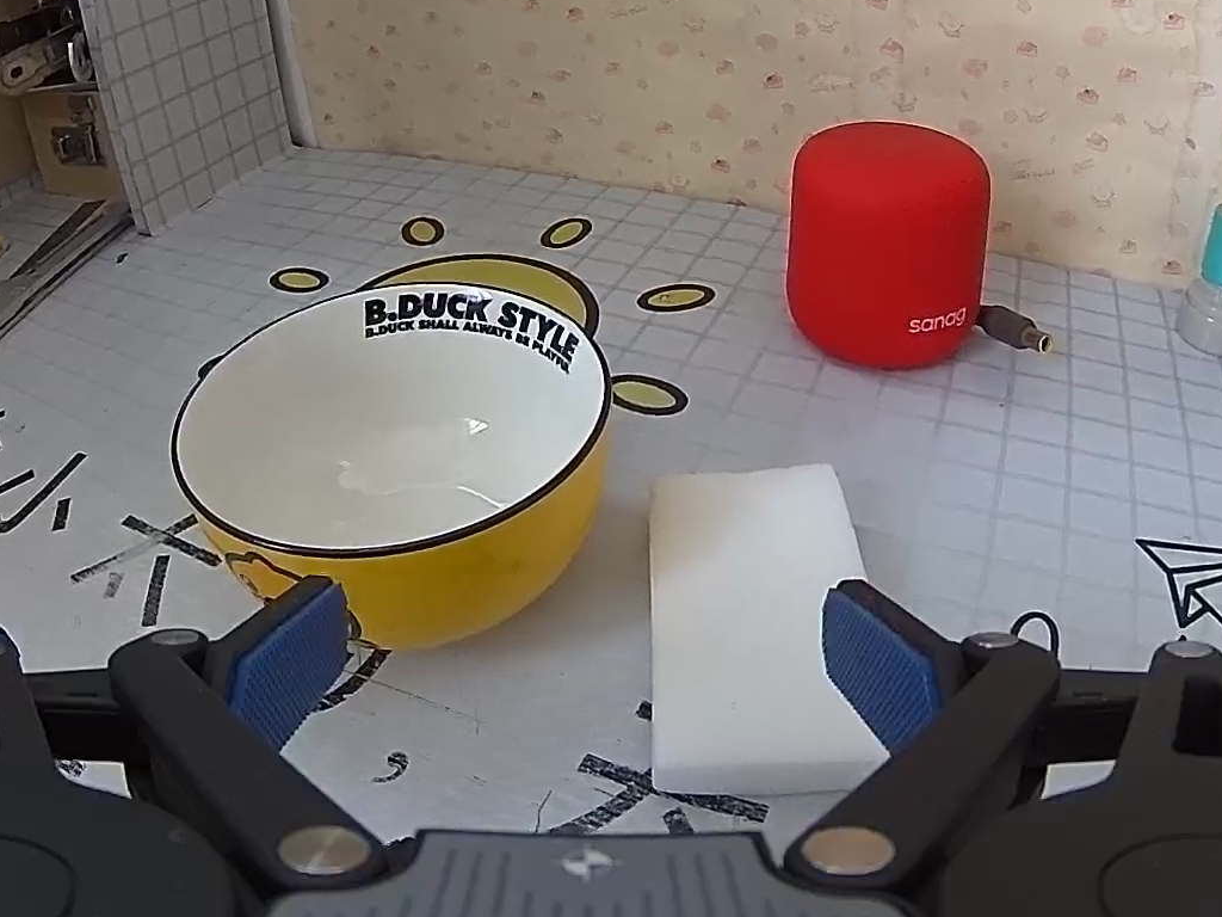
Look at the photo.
Direction in the image for moving the bowl @ 400,460 to the red speaker @ 886,252? Answer up or down. Answer: up
Check this for me: is the bowl @ 400,460 wider than 4.8 centimeters? Return a boolean. Answer: true
What is the camera-frame offset (left/right, up/down, forward/back) of the red speaker @ 886,252 relative to the white sponge block @ 757,614? (in centimeters) Roughly is fine. Answer: right 6, up 11, forward 8
Going by the photo, to move the bowl @ 400,460 to where the red speaker @ 886,252 is, would you go right or left? Answer: right
